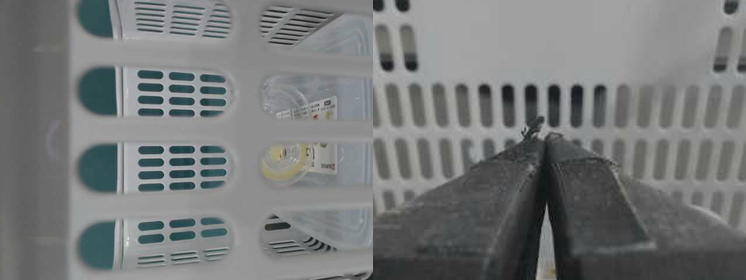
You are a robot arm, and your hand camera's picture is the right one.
- real distance the basket wall at x=586, y=79 to the point at x=448, y=132: 3.8 in
- depth to the basket wall at x=586, y=79: 18.2 in
- 3D dist the point at x=460, y=53 to the point at x=493, y=46: 0.8 in
